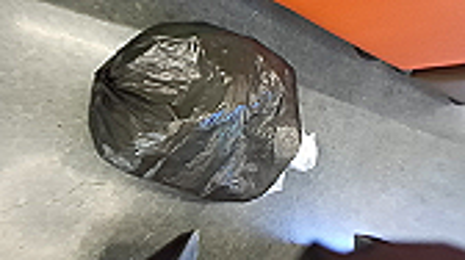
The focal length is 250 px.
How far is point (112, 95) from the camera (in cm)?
34.8
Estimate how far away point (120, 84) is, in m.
0.337
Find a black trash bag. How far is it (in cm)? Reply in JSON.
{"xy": [195, 123], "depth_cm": 33.9}
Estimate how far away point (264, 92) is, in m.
0.392
